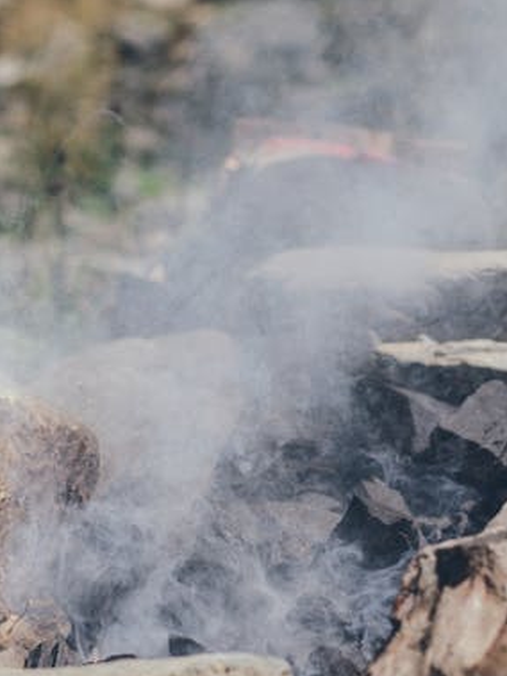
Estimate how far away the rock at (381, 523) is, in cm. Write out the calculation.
Endpoints: (353, 492), (417, 548)
Real size ≈ 19.7 cm
Size in the image = √((417 - 353)² + (548 - 492)²) = 85 px
Focal length ≈ 1270 px
Depth = focal length · real size / size in the image = 1270 · 19.7 / 85 = 294.3 cm
